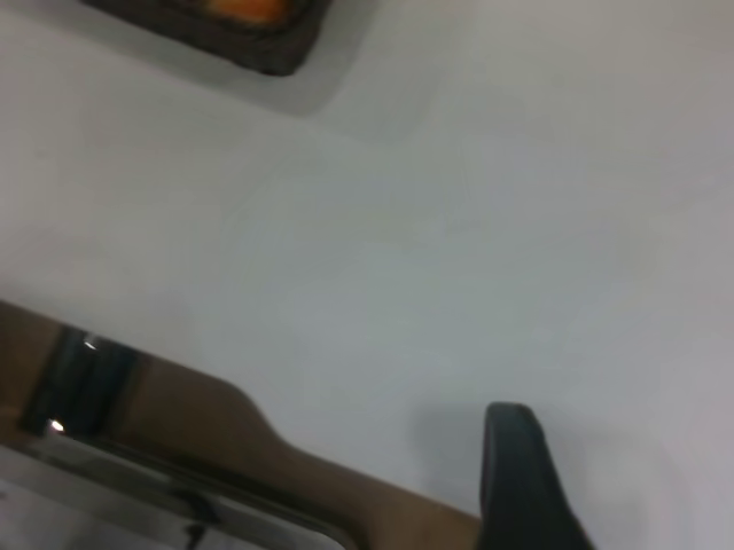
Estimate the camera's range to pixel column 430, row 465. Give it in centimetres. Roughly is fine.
45 cm

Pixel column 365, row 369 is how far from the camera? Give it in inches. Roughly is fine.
18 in

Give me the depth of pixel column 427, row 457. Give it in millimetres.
448 mm

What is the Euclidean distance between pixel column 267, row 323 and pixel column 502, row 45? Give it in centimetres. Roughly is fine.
25 cm

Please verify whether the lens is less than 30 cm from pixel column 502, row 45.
nope

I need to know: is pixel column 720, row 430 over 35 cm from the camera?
yep

